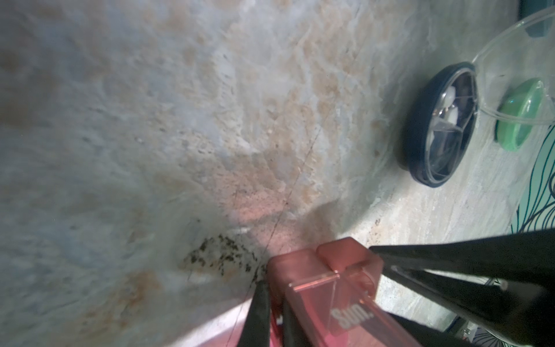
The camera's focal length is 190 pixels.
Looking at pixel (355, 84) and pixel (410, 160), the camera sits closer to pixel (355, 84).
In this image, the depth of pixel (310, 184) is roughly 99 mm.
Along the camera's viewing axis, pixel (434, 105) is 110 mm out.
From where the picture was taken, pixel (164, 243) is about 71 mm away.
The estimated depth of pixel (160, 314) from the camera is 77 mm.
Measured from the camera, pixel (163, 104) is 61 mm away.
